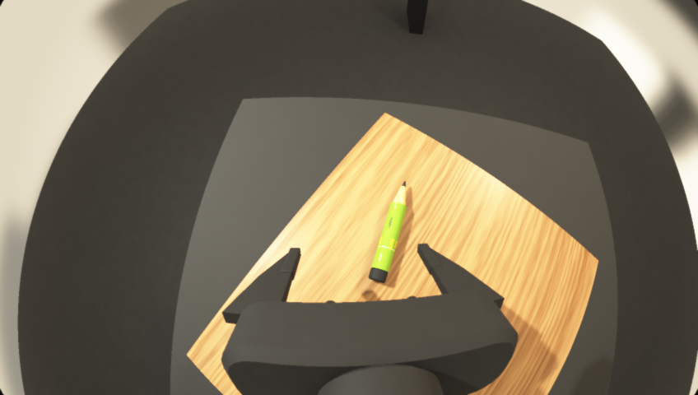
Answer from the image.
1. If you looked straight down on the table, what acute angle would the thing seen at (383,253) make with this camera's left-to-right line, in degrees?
71
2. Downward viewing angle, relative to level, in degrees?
67
